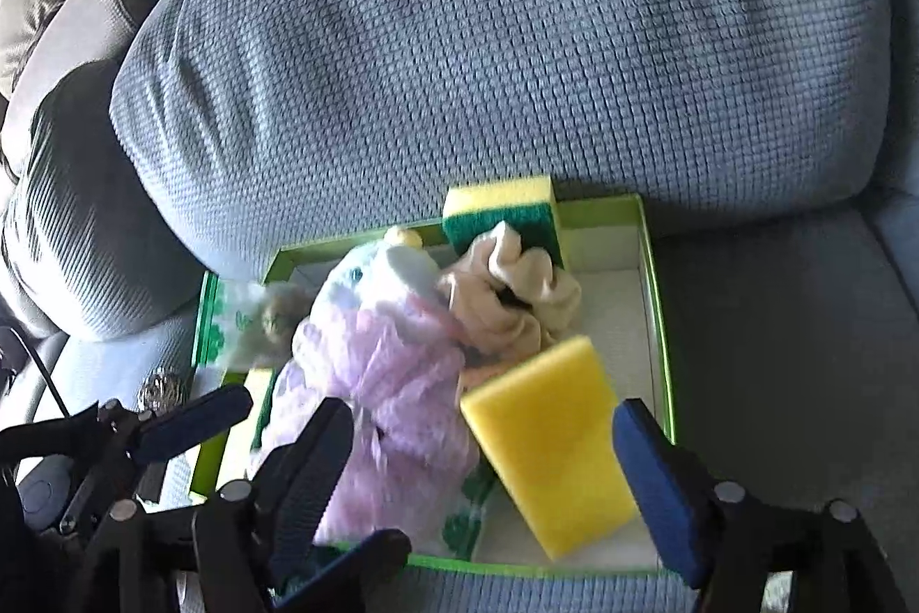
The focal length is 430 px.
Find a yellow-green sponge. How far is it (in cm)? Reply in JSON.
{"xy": [473, 210], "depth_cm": 23.6}
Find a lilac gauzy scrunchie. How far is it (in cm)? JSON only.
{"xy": [414, 450], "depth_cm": 17.6}
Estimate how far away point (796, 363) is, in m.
0.217
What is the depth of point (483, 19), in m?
0.197
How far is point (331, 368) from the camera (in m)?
0.193
